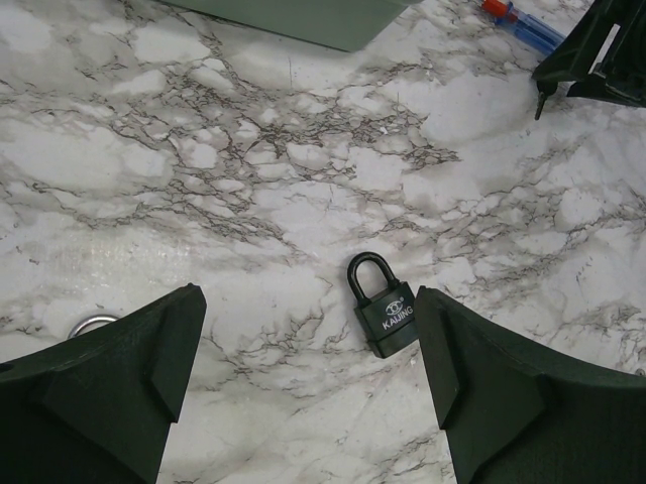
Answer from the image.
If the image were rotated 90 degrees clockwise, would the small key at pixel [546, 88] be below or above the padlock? Below.
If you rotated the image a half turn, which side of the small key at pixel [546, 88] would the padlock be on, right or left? Right.
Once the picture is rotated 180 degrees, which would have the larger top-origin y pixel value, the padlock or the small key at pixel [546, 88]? The small key.
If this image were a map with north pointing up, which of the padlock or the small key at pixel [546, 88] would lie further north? The small key.
